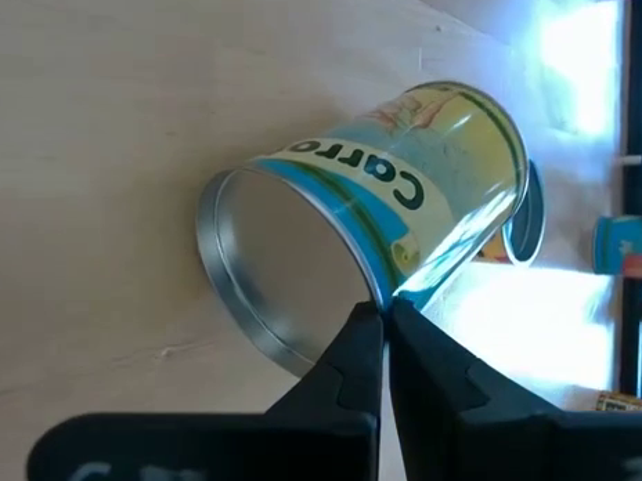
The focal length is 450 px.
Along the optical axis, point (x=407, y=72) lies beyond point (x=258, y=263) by 62 mm.
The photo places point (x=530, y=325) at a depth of 311 mm.
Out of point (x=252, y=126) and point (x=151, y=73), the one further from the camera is point (x=252, y=126).
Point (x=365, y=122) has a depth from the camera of 133 mm.
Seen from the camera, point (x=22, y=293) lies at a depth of 108 mm.
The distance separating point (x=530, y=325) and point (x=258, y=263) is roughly 249 mm.
